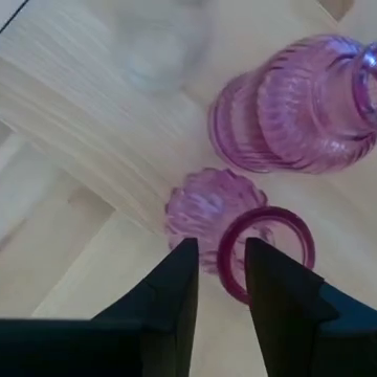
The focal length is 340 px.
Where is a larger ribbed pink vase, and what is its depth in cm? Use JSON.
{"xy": [310, 105], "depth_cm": 12.6}
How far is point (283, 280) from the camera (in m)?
0.075
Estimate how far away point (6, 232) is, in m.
0.251
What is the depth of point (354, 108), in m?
0.116
